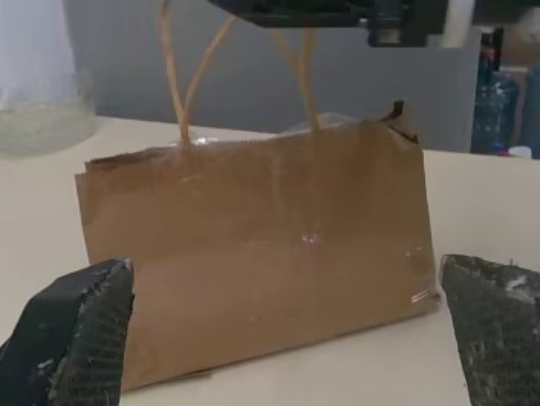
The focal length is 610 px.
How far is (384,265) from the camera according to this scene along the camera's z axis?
1.129 feet

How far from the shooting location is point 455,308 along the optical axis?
10.2cm

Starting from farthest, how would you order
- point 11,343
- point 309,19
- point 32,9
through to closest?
point 32,9 > point 309,19 > point 11,343

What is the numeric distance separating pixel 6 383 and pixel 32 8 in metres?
0.815

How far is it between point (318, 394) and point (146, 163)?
0.489 ft

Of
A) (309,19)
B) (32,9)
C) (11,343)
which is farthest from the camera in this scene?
(32,9)

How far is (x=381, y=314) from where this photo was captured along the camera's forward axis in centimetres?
34.9

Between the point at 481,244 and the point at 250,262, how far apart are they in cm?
18.5

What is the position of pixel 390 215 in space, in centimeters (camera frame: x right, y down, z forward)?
(6.7, 0.7, 34.0)

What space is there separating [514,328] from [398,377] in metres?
0.255

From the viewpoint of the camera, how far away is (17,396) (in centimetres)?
6.1

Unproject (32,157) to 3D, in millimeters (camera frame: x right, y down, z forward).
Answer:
(-272, -52, 683)

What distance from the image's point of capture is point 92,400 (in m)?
0.074

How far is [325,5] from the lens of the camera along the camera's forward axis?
0.263 m

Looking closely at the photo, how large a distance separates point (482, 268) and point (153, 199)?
23.6 centimetres

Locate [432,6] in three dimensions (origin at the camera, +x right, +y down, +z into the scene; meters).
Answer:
(0.065, -0.079, 0.250)

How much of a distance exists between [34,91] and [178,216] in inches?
22.33

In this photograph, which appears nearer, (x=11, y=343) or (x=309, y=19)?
(x=11, y=343)

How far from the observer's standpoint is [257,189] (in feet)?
1.054

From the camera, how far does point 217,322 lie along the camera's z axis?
1.067ft

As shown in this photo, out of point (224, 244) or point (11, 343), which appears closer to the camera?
point (11, 343)

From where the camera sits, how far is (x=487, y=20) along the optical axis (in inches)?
10.21

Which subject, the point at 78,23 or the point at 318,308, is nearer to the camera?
the point at 318,308
